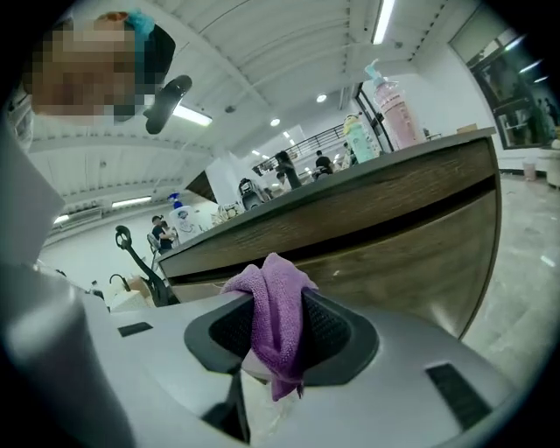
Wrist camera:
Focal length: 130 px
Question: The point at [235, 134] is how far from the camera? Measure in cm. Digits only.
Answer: 279.6

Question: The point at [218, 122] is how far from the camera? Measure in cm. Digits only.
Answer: 220.9

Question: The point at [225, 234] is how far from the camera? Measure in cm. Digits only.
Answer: 18.5

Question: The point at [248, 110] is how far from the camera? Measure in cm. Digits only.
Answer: 226.2

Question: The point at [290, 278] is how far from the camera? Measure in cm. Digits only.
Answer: 9.9

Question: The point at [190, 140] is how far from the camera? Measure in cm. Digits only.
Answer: 229.8

